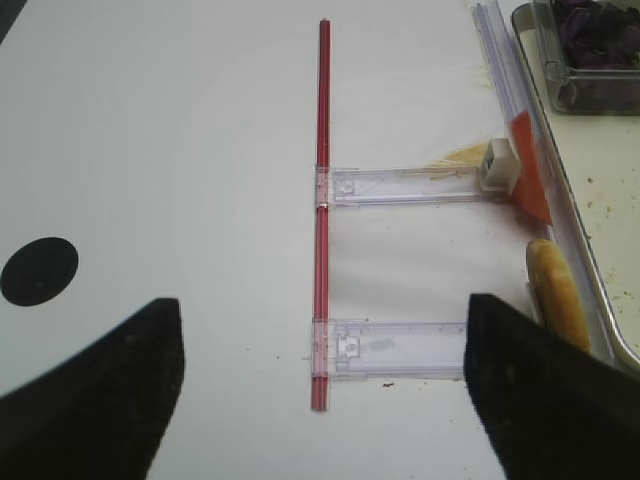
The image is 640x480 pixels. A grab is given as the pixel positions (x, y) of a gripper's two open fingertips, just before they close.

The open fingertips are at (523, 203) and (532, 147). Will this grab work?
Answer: No

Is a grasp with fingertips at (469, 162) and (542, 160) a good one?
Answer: Yes

